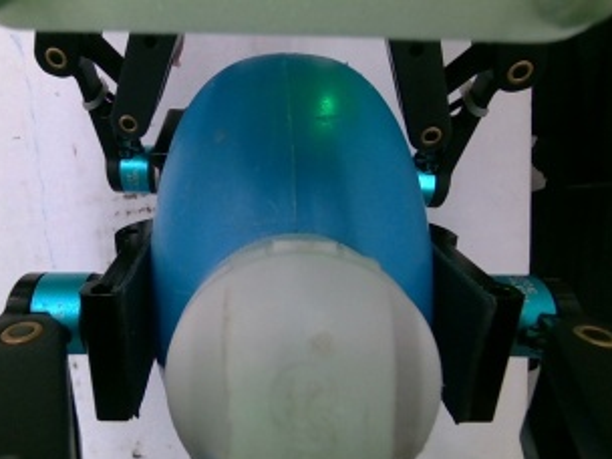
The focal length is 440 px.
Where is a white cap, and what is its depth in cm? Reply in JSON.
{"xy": [302, 371], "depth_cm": 5.8}
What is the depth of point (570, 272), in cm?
35.9
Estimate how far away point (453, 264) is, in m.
0.088
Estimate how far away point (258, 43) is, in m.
0.259
